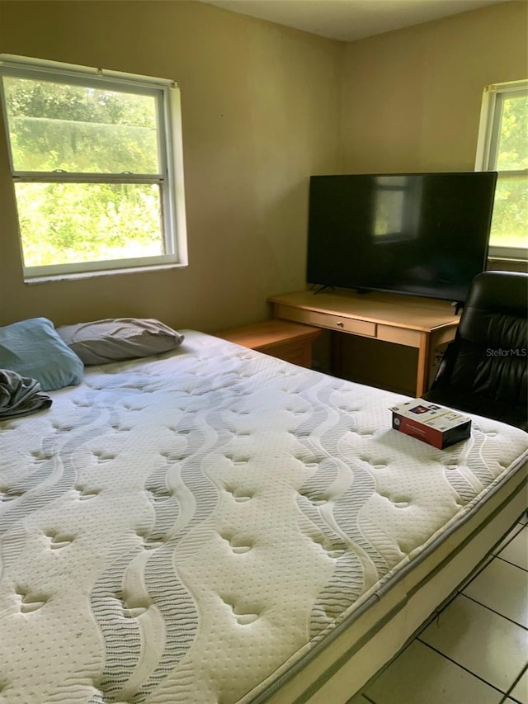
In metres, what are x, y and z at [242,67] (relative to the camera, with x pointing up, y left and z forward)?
(1.73, 0.13, 3.15)

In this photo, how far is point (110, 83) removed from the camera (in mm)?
2729

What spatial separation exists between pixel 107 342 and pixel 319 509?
1.56 meters

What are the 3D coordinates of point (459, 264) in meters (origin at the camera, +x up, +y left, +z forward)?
(0.51, -1.14, 3.00)

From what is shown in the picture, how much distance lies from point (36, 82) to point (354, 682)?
2.77 m

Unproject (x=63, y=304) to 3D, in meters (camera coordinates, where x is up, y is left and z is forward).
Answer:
(0.25, 1.06, 2.72)

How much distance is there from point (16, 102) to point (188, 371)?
1521mm

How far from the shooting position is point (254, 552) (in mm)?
1183

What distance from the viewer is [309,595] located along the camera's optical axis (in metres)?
1.06

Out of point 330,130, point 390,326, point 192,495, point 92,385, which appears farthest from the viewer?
point 330,130

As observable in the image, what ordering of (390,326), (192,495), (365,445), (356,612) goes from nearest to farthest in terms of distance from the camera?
(356,612) < (192,495) < (365,445) < (390,326)

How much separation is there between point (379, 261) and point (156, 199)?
1.45 metres

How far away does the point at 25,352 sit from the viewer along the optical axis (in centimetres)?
223

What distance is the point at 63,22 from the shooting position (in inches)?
95.7

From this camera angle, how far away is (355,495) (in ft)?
4.58

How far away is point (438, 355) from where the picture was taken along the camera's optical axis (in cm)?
325

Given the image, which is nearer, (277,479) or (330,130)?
(277,479)

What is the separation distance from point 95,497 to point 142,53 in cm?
235

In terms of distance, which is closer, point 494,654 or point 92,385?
point 494,654

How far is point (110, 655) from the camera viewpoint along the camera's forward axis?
0.92 meters

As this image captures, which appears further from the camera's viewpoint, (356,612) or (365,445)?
(365,445)

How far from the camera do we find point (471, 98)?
310 centimetres

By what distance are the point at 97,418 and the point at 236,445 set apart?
22.3 inches
